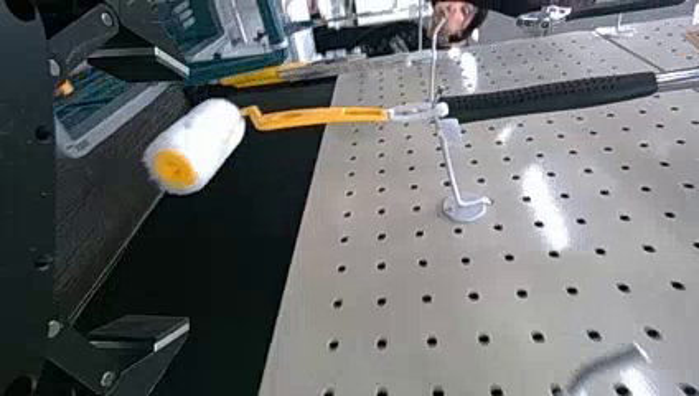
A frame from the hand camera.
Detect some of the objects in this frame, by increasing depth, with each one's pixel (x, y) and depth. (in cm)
1. black handled tool: [609, 89]; 22.3 cm
2. white paint roller: [190, 152]; 22.7 cm
3. yellow handled tool: [304, 117]; 24.7 cm
4. white hook stand: [459, 207]; 28.4 cm
5. white hook stand: [620, 30]; 51.3 cm

